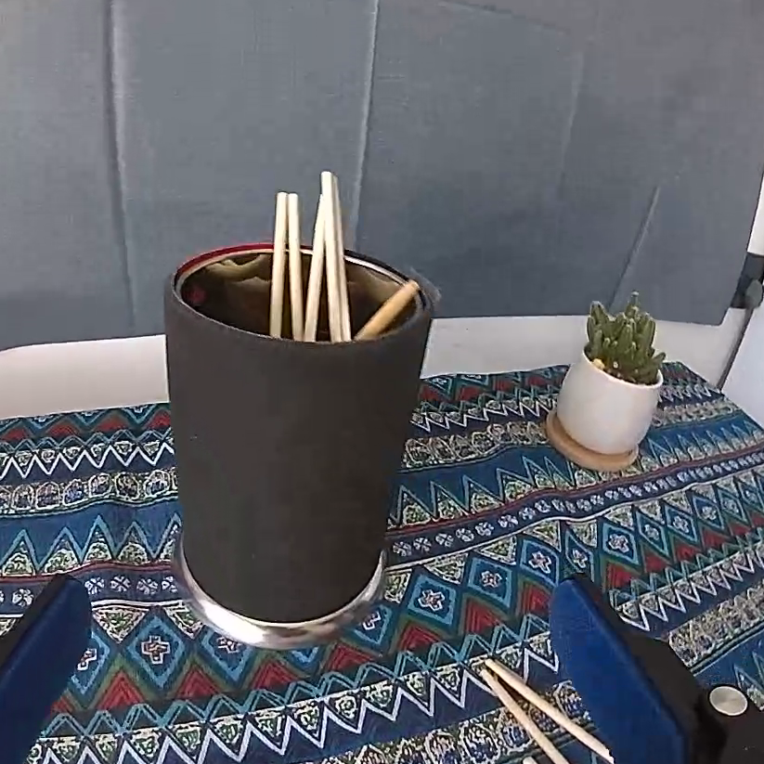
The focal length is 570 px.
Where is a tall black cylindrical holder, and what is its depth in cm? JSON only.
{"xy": [291, 436], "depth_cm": 20.2}
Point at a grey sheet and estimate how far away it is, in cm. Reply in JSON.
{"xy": [32, 59], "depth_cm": 32.7}
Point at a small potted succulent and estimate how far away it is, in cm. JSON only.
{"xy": [610, 390], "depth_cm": 37.3}
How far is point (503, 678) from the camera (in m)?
0.255
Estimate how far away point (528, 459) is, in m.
0.396
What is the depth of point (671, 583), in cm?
30.9
